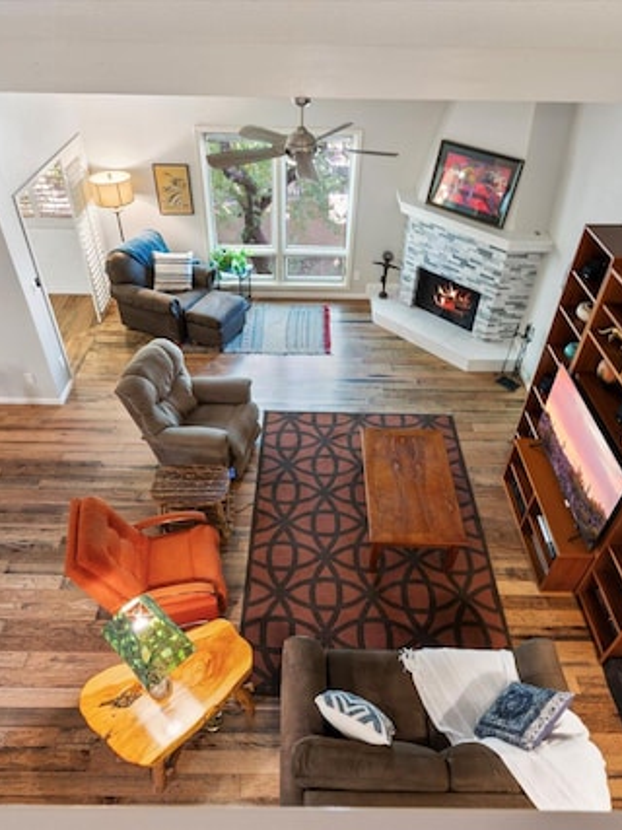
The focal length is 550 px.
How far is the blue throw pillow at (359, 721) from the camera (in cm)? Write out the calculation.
Edge pixels: (314, 698), (394, 737)
True span: about 38.1 cm
Span in pixels = sqrt((394 - 314)^2 + (737 - 698)^2) = 89 px
Depth = focal length * true span / span in pixels = 550 * 38.1 / 89 = 235.4 cm
